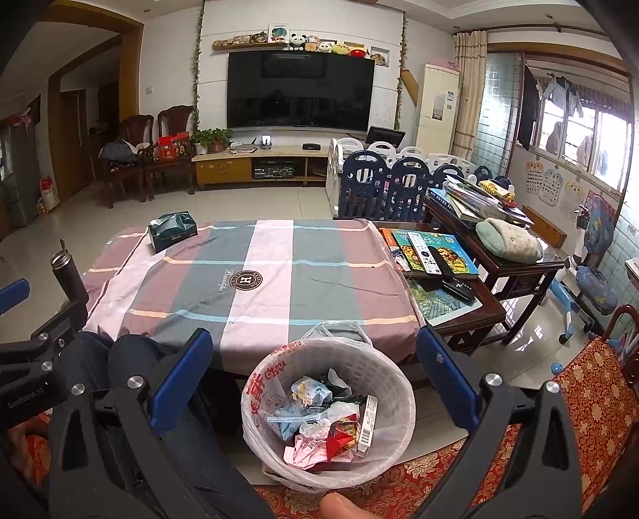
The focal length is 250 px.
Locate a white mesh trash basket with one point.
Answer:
(393,383)

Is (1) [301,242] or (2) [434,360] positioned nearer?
(2) [434,360]

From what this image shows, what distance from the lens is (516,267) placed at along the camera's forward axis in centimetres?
59.5

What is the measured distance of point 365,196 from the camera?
1.862 meters

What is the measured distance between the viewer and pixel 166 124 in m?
2.290

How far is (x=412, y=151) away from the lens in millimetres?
2472

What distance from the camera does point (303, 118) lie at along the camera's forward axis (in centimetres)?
251.7

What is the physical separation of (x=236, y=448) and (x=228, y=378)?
0.344 m

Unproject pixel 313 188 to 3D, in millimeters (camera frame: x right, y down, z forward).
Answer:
(-31, -779, 2628)

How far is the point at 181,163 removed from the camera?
2.206 m

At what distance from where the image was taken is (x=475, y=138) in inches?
89.66

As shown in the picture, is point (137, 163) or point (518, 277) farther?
point (137, 163)

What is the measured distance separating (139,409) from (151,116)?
344.9 cm

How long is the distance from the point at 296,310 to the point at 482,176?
2921mm

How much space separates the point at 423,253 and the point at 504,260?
0.920 ft

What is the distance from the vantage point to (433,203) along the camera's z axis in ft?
3.094

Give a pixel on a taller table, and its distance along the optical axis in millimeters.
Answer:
(496, 265), 594 millimeters

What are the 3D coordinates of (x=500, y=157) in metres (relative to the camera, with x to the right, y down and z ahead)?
(2.131, -1.185, 2.074)

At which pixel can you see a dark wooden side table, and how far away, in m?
(491, 310), 0.544 m

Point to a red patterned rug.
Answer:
(590, 399)

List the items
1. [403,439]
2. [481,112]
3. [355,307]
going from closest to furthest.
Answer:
1. [403,439]
2. [355,307]
3. [481,112]
